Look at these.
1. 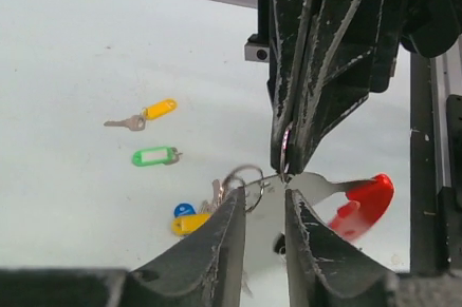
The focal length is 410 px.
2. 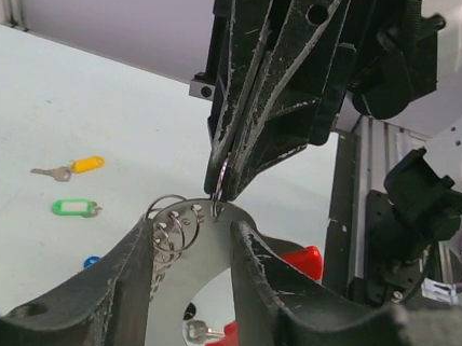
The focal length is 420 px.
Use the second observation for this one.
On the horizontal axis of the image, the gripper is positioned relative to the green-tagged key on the right.
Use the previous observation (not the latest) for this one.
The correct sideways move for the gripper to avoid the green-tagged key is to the right.
